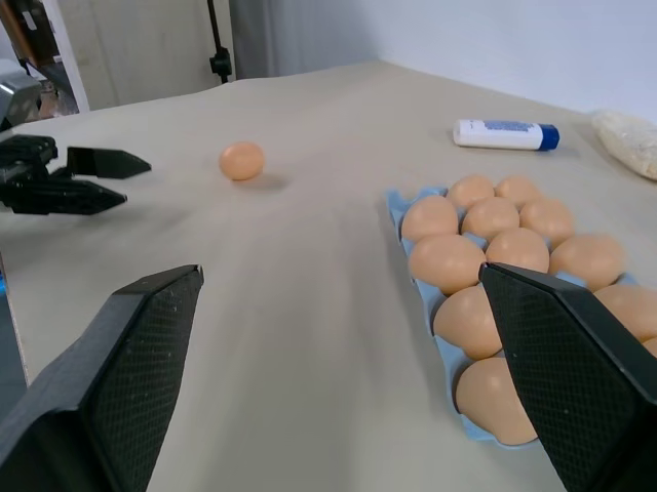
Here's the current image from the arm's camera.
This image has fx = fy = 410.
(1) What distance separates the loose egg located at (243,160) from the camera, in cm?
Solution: Somewhere near 42.8 centimeters.
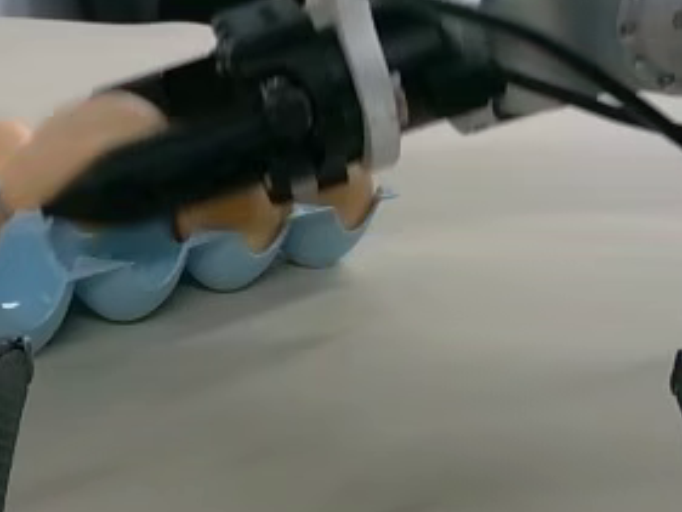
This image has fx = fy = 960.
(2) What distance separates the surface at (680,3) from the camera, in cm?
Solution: Somewhere near 31.0 centimeters.
